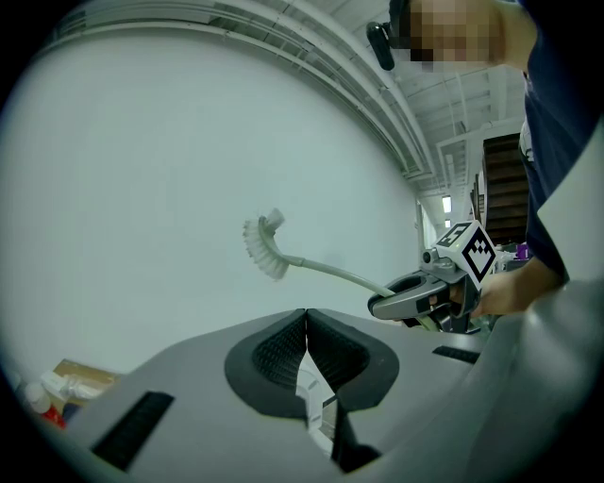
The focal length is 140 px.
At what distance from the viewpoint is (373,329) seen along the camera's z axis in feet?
0.233

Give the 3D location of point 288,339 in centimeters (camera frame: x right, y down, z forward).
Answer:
(-1.0, 6.3, 8.0)

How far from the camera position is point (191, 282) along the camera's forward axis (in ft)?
1.258

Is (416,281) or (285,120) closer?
(416,281)

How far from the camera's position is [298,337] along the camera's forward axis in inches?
3.57

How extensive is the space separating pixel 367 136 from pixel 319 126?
81.5 centimetres

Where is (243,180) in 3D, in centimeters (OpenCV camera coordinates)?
(-23.8, -23.9, 51.1)

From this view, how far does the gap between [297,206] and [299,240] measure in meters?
0.161

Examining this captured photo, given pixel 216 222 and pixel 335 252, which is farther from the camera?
pixel 335 252

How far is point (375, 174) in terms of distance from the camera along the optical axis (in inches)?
48.46

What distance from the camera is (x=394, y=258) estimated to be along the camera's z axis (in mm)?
1364

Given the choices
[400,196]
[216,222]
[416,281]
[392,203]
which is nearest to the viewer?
[416,281]

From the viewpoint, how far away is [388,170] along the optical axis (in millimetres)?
1499

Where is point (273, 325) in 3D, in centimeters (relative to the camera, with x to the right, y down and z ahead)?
(-1.9, 5.3, 8.0)

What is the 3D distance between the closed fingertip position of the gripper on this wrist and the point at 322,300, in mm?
657

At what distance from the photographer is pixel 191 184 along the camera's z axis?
0.397 metres

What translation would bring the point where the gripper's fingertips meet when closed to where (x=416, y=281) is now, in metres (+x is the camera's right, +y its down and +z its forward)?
(0.170, 0.010, 0.075)

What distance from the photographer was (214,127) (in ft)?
1.428

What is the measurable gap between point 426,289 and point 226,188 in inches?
23.95

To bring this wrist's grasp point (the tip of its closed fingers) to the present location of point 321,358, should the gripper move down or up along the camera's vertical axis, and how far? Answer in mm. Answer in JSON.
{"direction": "down", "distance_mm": 30}

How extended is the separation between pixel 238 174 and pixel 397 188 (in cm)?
198.0

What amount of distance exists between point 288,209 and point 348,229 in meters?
0.442

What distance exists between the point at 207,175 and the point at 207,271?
33.8 centimetres

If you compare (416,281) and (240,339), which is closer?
(240,339)

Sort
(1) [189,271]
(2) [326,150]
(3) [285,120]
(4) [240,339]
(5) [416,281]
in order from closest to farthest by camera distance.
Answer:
1. (4) [240,339]
2. (5) [416,281]
3. (1) [189,271]
4. (3) [285,120]
5. (2) [326,150]

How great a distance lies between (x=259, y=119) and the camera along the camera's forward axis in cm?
55.4

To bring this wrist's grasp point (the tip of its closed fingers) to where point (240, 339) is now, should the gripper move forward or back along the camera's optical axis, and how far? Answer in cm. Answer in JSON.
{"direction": "back", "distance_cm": 4.5}
